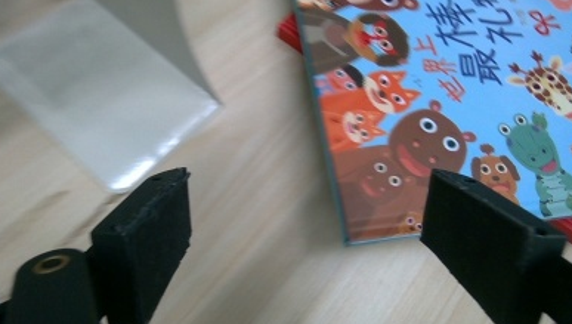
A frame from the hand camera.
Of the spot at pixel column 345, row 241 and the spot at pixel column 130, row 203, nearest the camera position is the spot at pixel column 130, row 203.
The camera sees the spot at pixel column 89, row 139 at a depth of 190 millimetres.
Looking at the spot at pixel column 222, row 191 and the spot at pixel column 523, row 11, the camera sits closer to the spot at pixel column 222, row 191.
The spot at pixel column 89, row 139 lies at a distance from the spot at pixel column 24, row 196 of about 45 millimetres.
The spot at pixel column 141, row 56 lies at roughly 215 millimetres from the camera.
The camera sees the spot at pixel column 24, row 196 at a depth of 174 millimetres.
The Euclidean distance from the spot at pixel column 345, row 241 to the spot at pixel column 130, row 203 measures 107 millimetres.
